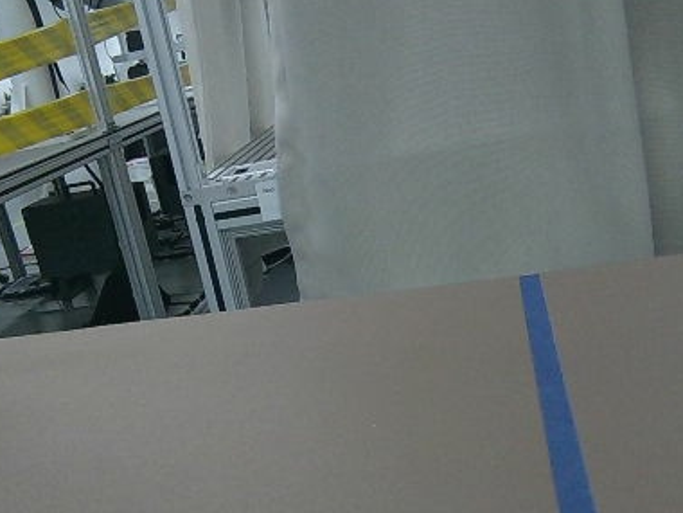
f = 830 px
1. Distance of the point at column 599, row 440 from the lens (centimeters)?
28.7 cm
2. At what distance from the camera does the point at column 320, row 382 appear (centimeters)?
37.5 cm
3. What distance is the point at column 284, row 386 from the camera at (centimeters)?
37.9 cm
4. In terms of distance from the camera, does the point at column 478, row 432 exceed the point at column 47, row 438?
nope
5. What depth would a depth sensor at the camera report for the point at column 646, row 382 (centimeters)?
32.0 cm
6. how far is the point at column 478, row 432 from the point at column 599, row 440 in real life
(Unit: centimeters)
4.2 cm
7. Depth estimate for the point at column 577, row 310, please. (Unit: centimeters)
39.8 cm
